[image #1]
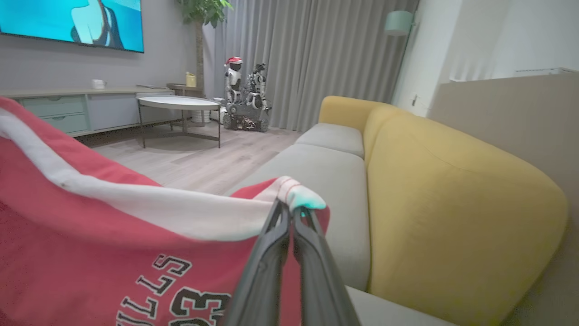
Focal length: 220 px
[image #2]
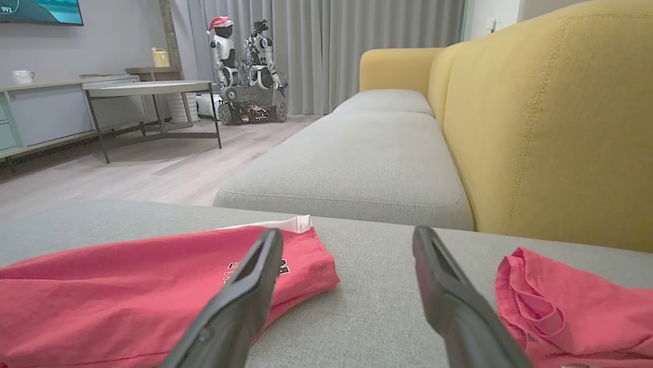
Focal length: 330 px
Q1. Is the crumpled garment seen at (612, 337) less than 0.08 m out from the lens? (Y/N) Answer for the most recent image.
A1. N

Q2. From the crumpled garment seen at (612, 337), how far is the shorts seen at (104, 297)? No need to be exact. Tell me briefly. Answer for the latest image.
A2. Best guess: 0.4 m.

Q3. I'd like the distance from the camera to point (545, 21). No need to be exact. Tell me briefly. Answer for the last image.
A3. 0.5 m or so.

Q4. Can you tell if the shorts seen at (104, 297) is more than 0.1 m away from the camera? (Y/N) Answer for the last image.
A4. Y

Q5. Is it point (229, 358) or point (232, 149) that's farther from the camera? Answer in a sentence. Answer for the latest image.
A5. Point (232, 149) is further.

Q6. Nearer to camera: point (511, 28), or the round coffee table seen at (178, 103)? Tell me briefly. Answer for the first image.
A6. Point (511, 28), it seems.

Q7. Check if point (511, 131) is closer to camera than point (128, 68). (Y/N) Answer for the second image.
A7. Y

